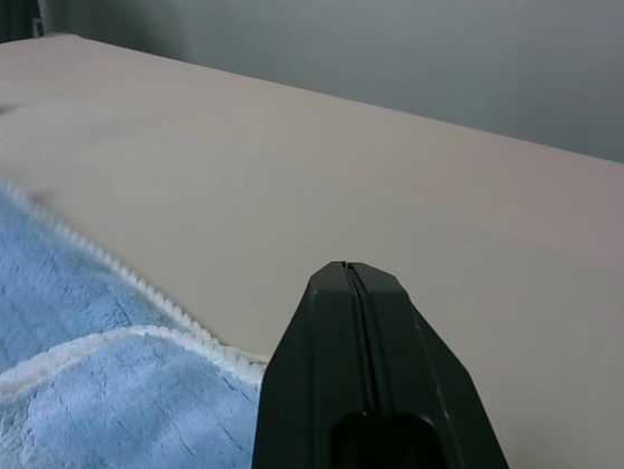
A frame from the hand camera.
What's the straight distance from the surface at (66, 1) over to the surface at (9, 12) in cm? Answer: 12 cm
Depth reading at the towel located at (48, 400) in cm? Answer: 14 cm
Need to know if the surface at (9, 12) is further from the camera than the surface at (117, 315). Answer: Yes
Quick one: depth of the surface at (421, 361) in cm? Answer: 7 cm
